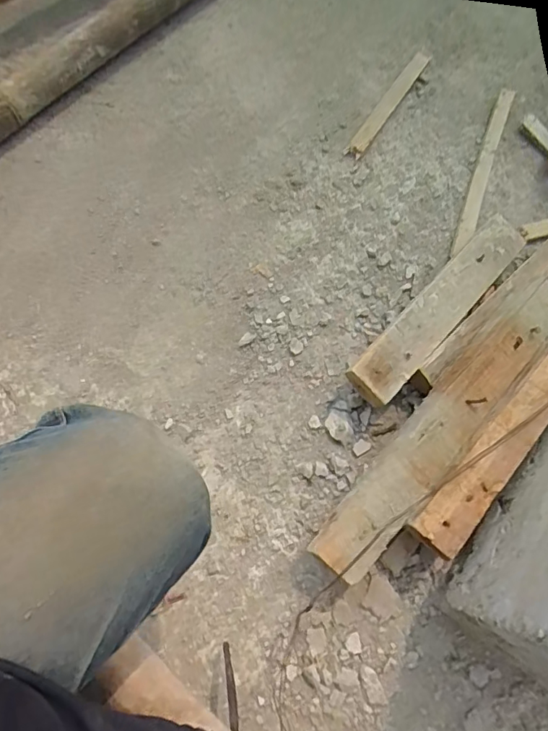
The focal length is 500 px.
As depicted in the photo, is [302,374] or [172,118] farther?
[172,118]

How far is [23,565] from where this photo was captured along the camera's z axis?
263 mm

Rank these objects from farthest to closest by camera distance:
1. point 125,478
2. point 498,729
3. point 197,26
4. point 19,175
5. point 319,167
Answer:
point 197,26, point 319,167, point 19,175, point 498,729, point 125,478

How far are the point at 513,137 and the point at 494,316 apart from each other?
0.362 meters

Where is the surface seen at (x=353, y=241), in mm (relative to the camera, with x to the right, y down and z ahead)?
(111, -173, 699)

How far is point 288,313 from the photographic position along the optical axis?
25.76 inches

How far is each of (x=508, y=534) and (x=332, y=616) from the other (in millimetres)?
203

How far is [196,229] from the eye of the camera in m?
0.680

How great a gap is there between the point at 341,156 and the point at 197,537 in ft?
2.050

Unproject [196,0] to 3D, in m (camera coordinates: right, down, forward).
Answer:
(-0.129, -0.608, 0.825)

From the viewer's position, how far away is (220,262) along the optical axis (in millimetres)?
668

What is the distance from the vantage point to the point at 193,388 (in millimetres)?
608

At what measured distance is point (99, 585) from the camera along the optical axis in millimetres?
277

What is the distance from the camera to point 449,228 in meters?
0.719

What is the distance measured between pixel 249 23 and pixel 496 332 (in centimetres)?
68.1

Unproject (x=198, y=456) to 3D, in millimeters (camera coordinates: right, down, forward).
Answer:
(-88, 106, 590)

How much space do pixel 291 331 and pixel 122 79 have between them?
46.9 cm

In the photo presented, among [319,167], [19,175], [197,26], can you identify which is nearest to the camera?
[19,175]

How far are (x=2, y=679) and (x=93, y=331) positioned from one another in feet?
1.395

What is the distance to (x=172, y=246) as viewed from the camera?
666 mm

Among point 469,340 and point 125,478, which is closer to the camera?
point 125,478

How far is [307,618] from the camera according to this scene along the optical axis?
54.2 centimetres

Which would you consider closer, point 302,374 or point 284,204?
point 302,374
